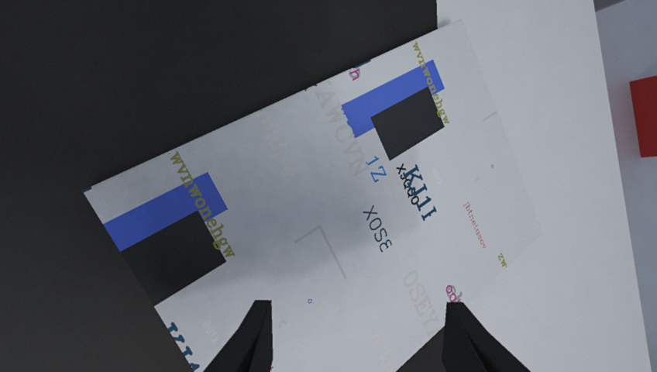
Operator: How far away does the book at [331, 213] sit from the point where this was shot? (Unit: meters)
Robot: 0.209 meters
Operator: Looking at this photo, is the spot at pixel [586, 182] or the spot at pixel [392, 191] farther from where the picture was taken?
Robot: the spot at pixel [586, 182]
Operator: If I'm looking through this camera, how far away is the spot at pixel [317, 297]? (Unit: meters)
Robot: 0.203 meters
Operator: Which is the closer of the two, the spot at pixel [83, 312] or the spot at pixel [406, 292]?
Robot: the spot at pixel [83, 312]
